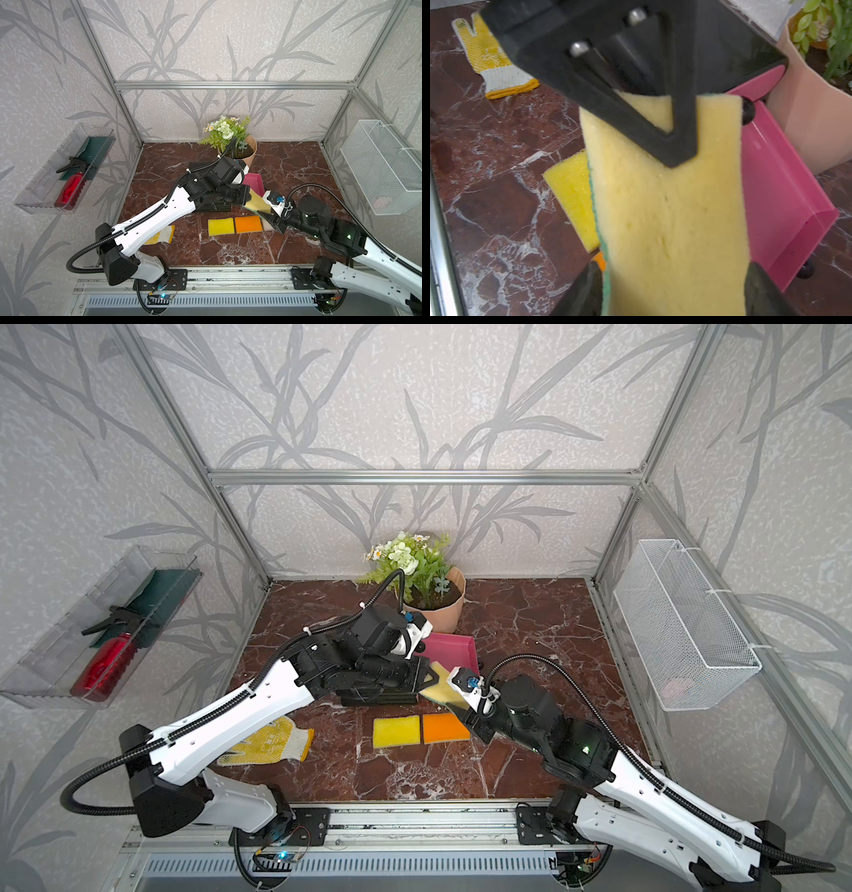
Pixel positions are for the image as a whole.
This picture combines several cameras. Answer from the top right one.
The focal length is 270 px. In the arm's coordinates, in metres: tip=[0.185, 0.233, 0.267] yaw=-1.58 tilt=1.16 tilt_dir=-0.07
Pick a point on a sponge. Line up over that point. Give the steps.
Sponge: at (669, 210)
Spot straight below the gripper: (668, 279)
Gap right in the picture ~ -0.001 m
Gap up in the picture ~ 0.023 m
Picture right, in the arm's axes = (cos(yaw), sin(yaw)) = (cos(-1.58), sin(-1.58)) = (-0.009, -1.000)
Picture up, in the arm's axes = (-sin(yaw), cos(yaw)) = (1.000, -0.009)
Move = gap right * picture right + gap up * picture up = -0.001 * (-0.009, -1.000) + 0.023 * (1.000, -0.009) = (0.023, 0.001) m
New position = tip + move = (0.185, 0.233) + (0.023, 0.001) = (0.208, 0.234) m
Length of the move = sqrt(0.023**2 + 0.001**2) = 0.023 m
Lined up to begin with (within 0.02 m)? 0.023 >= 0.02, so no
